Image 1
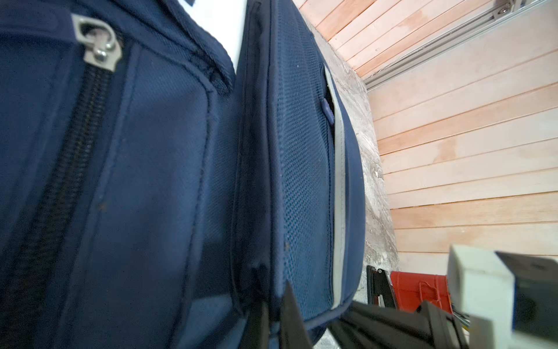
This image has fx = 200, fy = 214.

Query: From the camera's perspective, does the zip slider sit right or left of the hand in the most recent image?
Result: left
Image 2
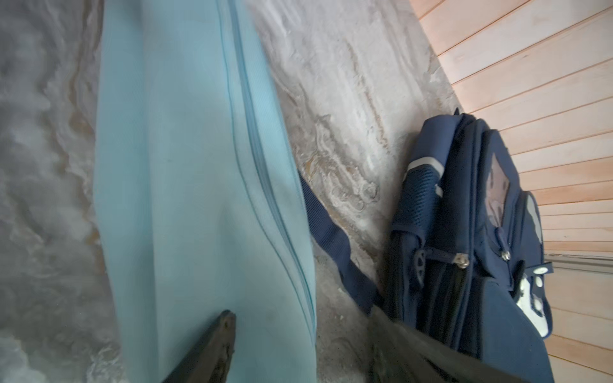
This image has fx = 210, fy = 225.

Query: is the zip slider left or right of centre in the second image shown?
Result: right
